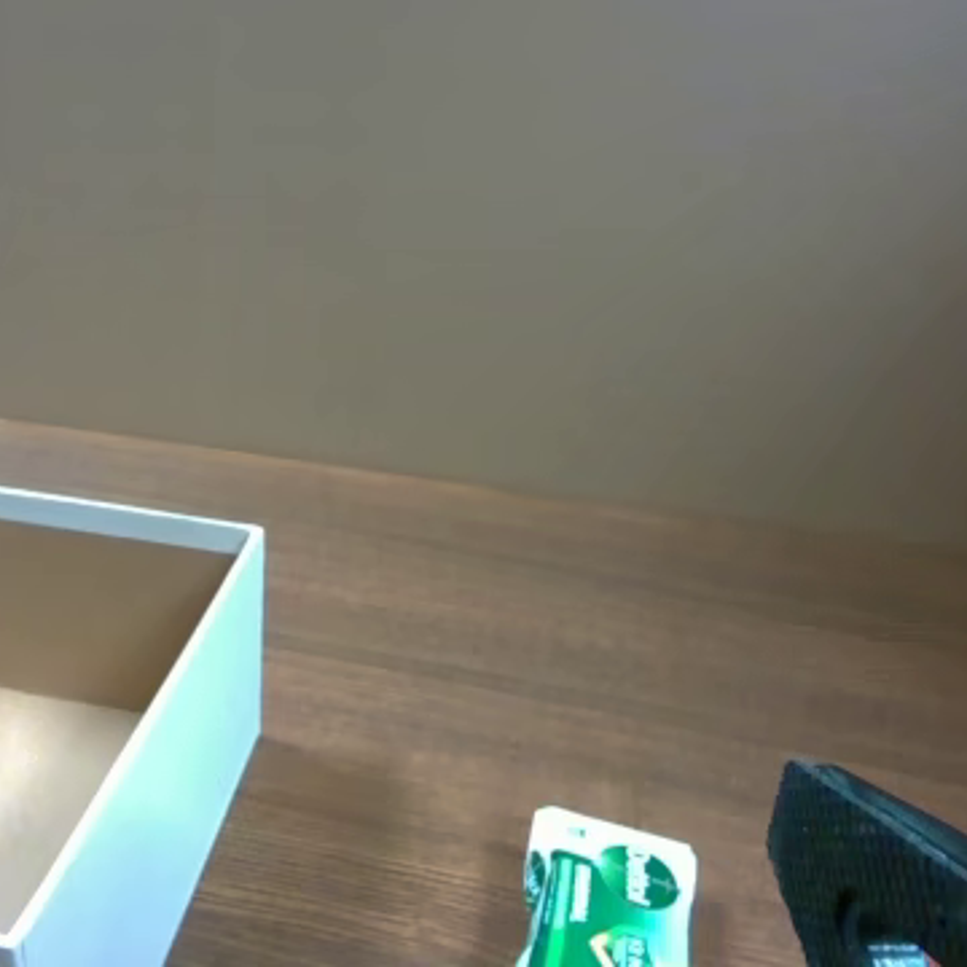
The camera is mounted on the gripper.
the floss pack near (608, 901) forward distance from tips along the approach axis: 0.124 metres.
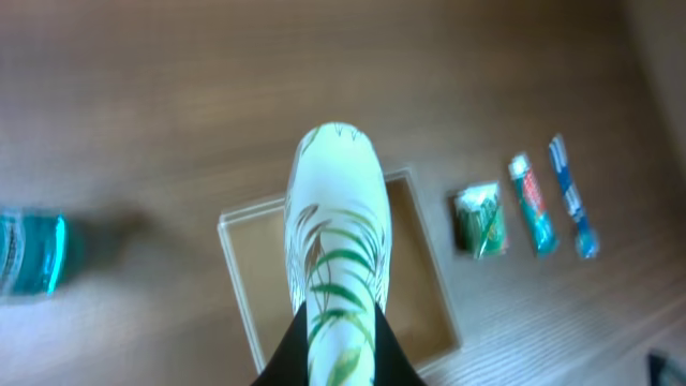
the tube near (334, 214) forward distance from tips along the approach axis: 0.032 metres.
